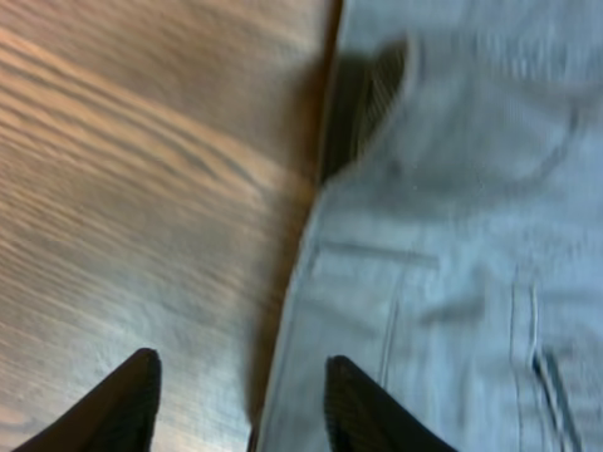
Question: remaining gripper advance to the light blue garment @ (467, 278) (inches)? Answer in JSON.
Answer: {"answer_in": 3.2}

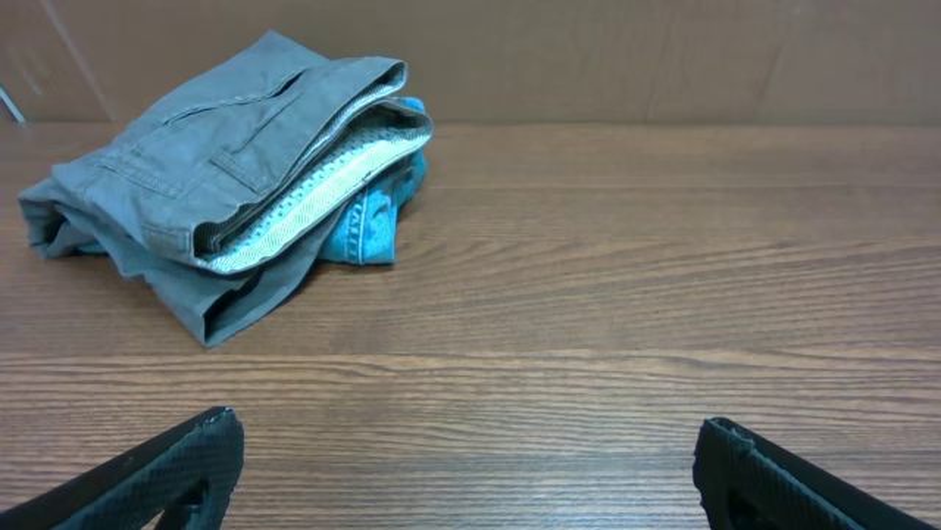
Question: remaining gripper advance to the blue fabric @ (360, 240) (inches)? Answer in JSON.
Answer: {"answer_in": 10.4}

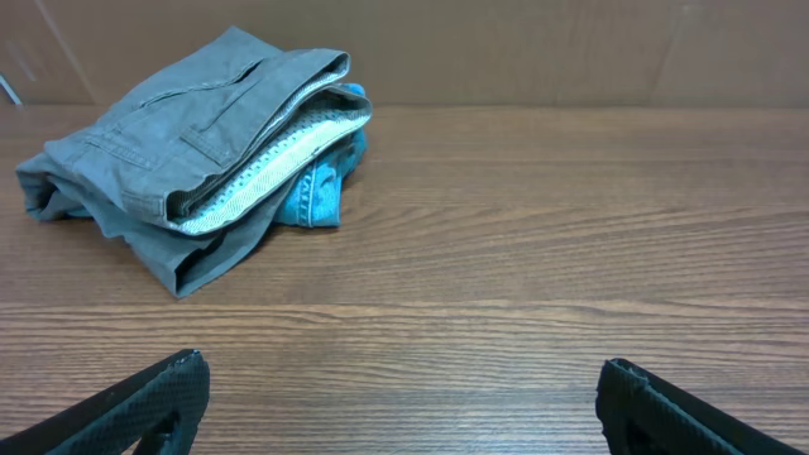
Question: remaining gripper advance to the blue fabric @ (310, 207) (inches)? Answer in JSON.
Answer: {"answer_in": 10.4}

